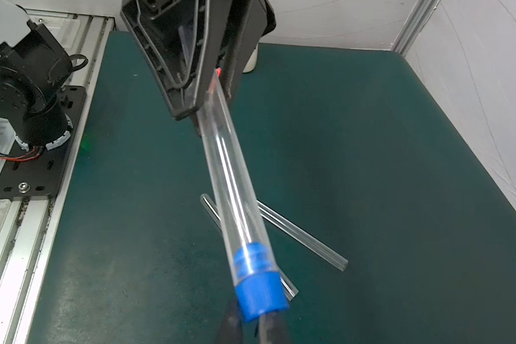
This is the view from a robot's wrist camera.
Input: Quick one: fingertip distance to the test tube located at (254, 271)? Measure in centimeters. Format: JSON
Output: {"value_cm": 1.6}
